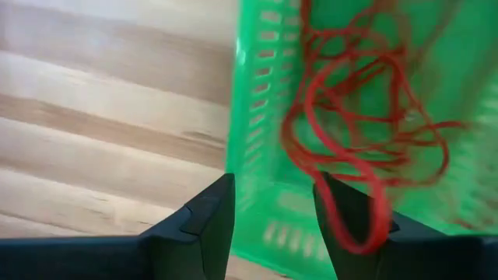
(1) In the approach direction, what's the distance between the fingertips and the green basket seen at (277, 236) (centimeters)? Answer in a sentence.
Solution: Projected onto the approach axis, the distance from the fingertips to the green basket seen at (277, 236) comes to 1.1 cm.
(2) With a tolerance of 1.7 cm, is the gripper pointed at the green basket seen at (277, 236)? True or false?
Solution: False.
